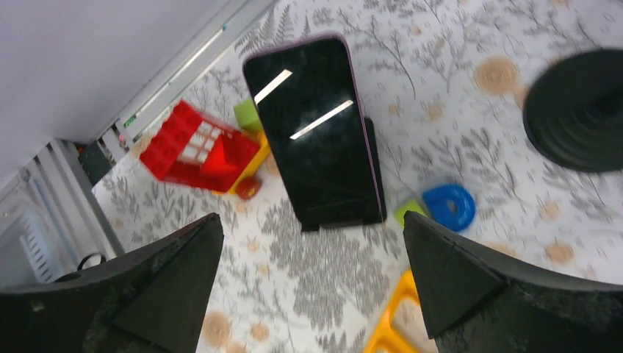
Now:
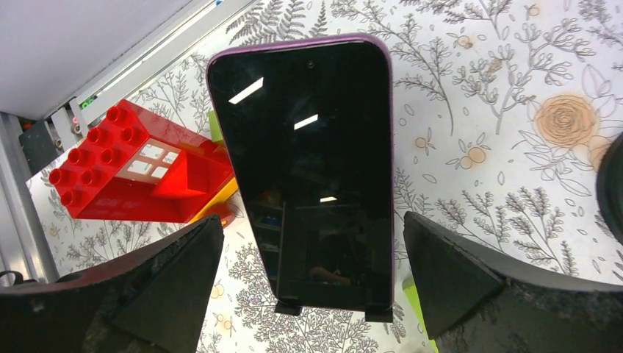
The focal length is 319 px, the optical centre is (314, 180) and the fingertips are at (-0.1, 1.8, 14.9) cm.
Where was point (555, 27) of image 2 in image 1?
[478, 9]
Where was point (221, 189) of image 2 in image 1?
[248, 165]
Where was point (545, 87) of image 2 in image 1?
[477, 54]
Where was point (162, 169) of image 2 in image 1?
[204, 154]
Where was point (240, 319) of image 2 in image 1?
[275, 264]
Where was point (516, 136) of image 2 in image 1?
[461, 92]
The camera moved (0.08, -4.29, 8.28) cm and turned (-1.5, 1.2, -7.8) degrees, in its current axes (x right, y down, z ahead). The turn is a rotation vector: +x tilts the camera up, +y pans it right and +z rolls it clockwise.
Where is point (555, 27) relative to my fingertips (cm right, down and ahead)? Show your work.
In image 1: (478, 9)
Lens distortion: small
Without the rotation = (478, 9) rotated by (1.5, -1.2, 7.8) degrees = (494, 24)
Disparity in x = 494 - 555 = -61 px
Pixels from centre = 494 - 314 = 180 px
Depth = (focal length * move right - pixels from centre * move ahead) / disparity = (319 * 0.08 - 180 * 8.28) / (-61) = (25.52 - 1490.4) / (-61) = -1464.88 / (-61) = 24.0 cm
Right of the camera ≈ 18.4 cm
Down from the camera ≈ -11.6 cm
Offset = (right, down, depth) - fingertips = (18.4, -11.6, 24.0) - (-0.1, 1.8, 14.9) = (18.5, -13.4, 9.1) cm
Between the fingers? no
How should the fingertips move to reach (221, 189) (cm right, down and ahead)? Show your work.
In image 1: (248, 165)
Lens distortion: small
Without the rotation = (248, 165) rotated by (1.5, -1.2, 7.8) degrees = (244, 147)
Disparity in y = 147 - 189 = -42 px
Pixels from centre = 147 - 180 = -33 px
Depth = (focal length * move down - pixels from centre * move ahead) / disparity = (319 * (-4.29) - (-33) * 8.28) / (-42) = (-1368.51 - (-273.24)) / (-42) = -1095.27 / (-42) = 26.1 cm
Right of the camera = (x - centre x) * depth / focal length = (221 - 314) * 26.1 / 319 = -7.6 cm
Down from the camera = (y - centre y) * depth / focal length = (189 - 180) * 26.1 / 319 = 0.7 cm
Offset = (right, down, depth) - fingertips = (-7.6, 0.7, 26.1) - (-0.1, 1.8, 14.9) = (-7.5, -1.1, 11.2) cm
Between the fingers? no
